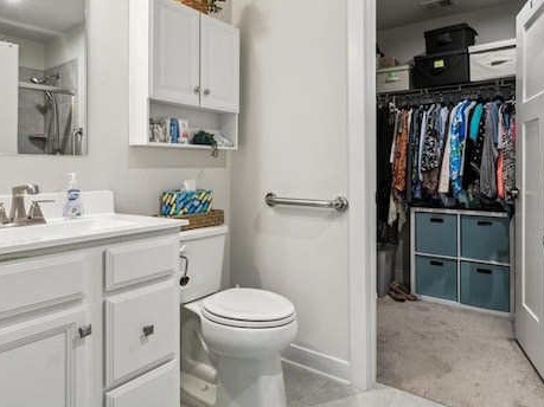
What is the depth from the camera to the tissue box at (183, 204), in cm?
197.3
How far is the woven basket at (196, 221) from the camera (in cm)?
198.9
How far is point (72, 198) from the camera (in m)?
1.551
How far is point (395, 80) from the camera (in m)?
3.367
